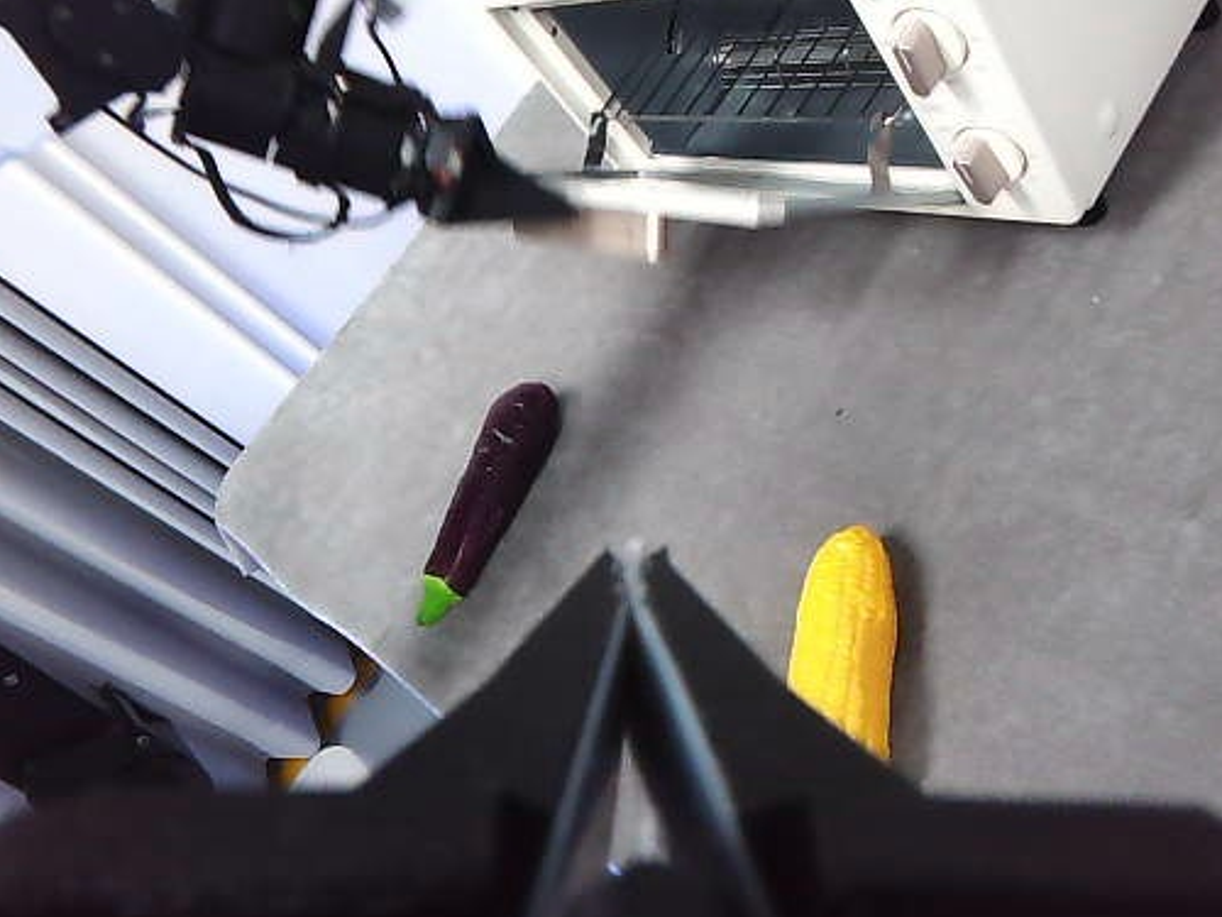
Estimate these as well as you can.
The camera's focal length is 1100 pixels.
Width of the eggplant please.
4.0 cm.
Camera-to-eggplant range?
68.3 cm.
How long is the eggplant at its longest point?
16.7 cm.
